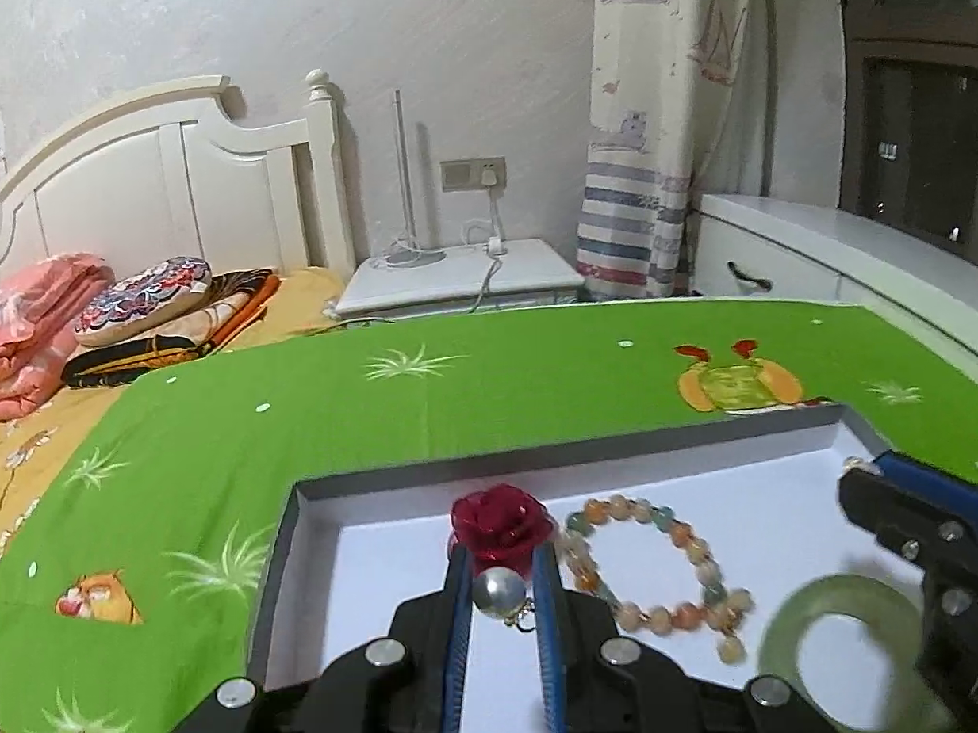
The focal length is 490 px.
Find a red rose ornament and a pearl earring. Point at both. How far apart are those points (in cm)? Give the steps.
Red rose ornament: pixel (502, 527), depth ≈ 18.6 cm
Pearl earring: pixel (500, 594), depth ≈ 12.0 cm
Difference in the image plane ≈ 0.6 cm
Depth difference = 18.6 - 12.0 = 6.6 cm
Total distance = sqrt(difference in the image plane^2 + depth difference^2) = sqrt(0.6^2 + 6.6^2) = 6.6 cm
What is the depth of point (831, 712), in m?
0.12
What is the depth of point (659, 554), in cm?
19.5
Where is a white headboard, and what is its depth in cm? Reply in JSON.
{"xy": [173, 173], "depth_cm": 98.2}
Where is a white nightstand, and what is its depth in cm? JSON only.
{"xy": [458, 284], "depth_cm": 99.9}
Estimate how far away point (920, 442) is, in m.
0.24
